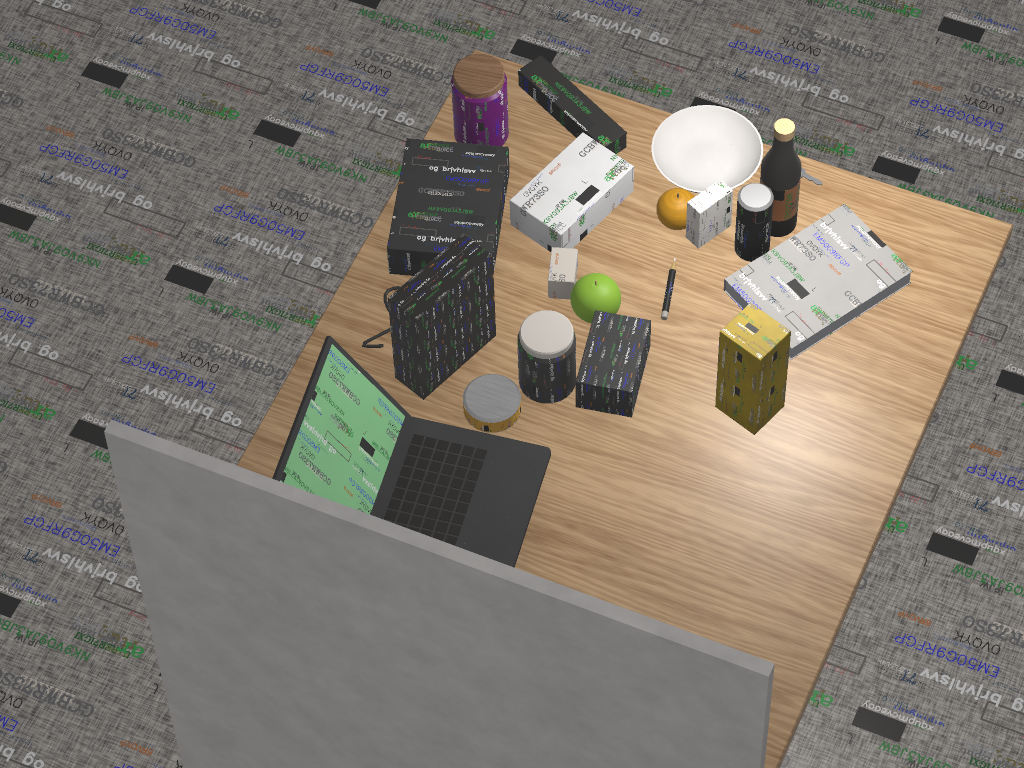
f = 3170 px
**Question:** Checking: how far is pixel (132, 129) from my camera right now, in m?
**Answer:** 5.94 meters

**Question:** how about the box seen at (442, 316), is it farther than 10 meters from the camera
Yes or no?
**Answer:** no

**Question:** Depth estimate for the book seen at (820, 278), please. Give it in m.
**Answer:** 4.72 meters

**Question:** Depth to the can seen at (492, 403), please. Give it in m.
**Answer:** 4.60 meters

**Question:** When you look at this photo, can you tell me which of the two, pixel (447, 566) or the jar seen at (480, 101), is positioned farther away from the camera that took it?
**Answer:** the jar seen at (480, 101)

